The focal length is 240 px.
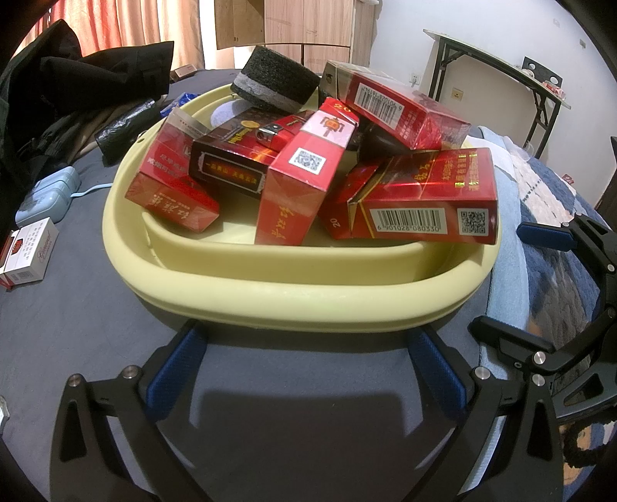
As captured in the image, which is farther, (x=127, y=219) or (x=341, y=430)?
(x=127, y=219)

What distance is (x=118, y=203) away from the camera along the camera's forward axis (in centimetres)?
10.2

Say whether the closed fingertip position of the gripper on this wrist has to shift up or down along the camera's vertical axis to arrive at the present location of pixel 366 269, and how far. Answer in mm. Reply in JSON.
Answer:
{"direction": "up", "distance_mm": 30}

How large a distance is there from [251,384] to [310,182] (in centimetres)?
8.8

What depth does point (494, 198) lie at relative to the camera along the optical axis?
2.38 inches

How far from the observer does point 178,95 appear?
0.912ft

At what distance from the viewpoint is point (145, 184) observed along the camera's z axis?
94mm

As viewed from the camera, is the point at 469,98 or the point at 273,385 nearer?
the point at 273,385

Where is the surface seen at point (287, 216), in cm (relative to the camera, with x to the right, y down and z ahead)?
(-0.8, -1.6, 9.3)

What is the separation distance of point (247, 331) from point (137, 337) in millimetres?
62

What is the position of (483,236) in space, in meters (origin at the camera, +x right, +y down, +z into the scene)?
(0.065, -0.007, 0.069)

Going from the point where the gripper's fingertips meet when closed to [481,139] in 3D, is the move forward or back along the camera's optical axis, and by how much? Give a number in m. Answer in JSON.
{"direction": "forward", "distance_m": 0.079}

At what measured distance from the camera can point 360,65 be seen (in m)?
1.29

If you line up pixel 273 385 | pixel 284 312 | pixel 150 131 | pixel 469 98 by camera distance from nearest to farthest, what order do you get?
pixel 284 312 < pixel 273 385 < pixel 150 131 < pixel 469 98

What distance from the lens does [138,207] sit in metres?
0.12

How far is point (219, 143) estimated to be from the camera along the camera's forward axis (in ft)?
0.34

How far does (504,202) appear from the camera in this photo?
6.18 inches

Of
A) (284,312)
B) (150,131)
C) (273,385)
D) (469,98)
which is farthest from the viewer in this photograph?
(469,98)

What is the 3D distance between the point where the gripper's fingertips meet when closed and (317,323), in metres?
0.06

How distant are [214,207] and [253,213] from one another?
0.03 metres

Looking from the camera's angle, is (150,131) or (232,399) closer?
(232,399)

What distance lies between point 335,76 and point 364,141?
0.05 metres

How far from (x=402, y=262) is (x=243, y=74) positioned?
18.2 centimetres

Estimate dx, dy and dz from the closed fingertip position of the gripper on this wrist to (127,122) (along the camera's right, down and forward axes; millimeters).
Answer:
(-186, -173, 33)

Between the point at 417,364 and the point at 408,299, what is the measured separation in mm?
48

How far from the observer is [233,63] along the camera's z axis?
1.47 metres

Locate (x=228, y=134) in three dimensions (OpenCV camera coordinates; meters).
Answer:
(-0.042, -0.065, 0.110)
